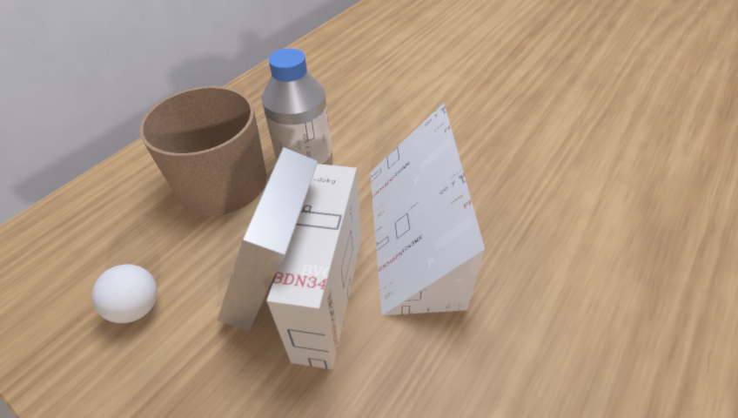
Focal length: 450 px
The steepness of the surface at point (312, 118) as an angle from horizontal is 89 degrees.
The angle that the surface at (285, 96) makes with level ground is 57 degrees.
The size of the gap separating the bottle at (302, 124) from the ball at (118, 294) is 15.1 centimeters.
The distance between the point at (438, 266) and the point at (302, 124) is 17.2 centimeters.
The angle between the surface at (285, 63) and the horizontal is 1 degree.
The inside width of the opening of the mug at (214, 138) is 8.9 centimeters.
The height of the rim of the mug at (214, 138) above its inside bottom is 7.5 centimeters.
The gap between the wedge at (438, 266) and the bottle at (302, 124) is 4.0 centimeters.
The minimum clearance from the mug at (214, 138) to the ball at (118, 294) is 7.5 centimeters.
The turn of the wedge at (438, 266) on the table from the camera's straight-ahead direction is 2 degrees.
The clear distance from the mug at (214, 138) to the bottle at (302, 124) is 0.8 centimeters.
